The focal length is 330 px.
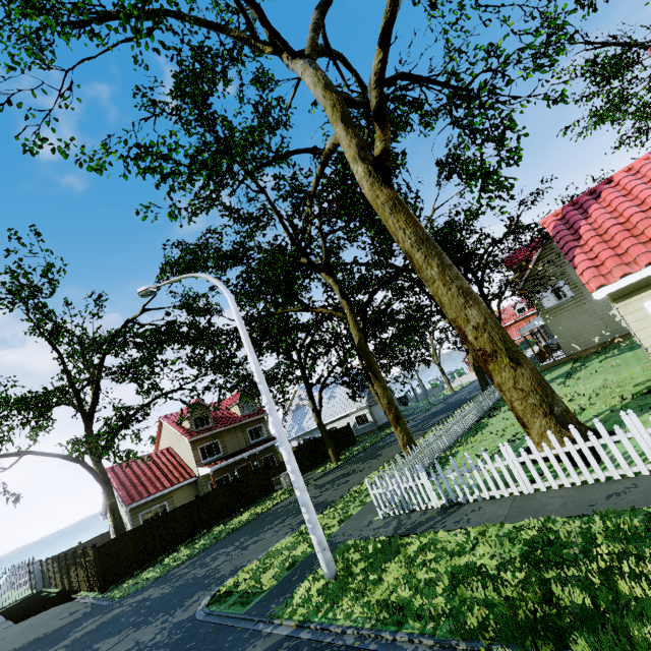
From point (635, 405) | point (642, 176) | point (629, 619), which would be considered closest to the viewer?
point (629, 619)

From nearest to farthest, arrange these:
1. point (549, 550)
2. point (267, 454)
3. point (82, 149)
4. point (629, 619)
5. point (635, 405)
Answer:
point (629, 619)
point (549, 550)
point (635, 405)
point (82, 149)
point (267, 454)

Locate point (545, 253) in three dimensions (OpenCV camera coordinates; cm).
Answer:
(1676, -546, 2477)

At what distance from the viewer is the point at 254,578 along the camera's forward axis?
9320 millimetres

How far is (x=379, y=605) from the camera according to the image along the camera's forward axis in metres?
5.64

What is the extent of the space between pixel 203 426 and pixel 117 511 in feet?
26.0

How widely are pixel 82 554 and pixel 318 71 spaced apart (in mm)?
27120

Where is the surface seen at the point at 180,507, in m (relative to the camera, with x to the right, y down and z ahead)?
(-9.11, 11.42, 20.47)

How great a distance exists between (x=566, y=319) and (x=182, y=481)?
32381 millimetres

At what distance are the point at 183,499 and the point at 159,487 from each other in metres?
2.28

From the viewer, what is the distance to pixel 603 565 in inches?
168

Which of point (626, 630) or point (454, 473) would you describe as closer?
point (626, 630)

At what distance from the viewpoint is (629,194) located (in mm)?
10297

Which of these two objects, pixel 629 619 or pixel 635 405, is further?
pixel 635 405

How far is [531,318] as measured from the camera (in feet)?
191

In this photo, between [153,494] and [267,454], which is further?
[267,454]

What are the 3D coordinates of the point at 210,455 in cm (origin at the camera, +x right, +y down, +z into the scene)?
(-996, 1119, 2808)

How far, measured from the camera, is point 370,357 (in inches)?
705

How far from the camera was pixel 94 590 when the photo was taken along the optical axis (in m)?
17.8

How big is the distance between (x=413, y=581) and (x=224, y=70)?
83.7 feet

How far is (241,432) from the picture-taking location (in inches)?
1219

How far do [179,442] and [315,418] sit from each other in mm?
12448

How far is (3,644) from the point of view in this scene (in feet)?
49.4
